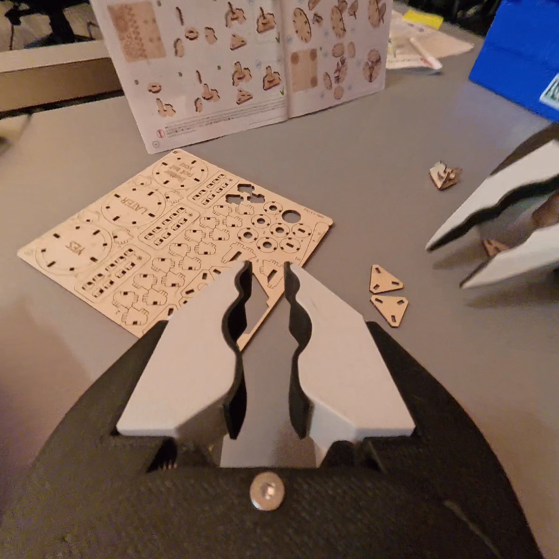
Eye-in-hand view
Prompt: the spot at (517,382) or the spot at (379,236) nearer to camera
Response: spot at (517,382)

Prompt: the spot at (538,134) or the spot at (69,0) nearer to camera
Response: spot at (538,134)

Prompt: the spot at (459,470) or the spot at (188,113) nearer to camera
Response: spot at (459,470)

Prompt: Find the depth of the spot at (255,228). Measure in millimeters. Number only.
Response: 258

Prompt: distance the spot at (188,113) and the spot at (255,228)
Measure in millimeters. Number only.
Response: 160

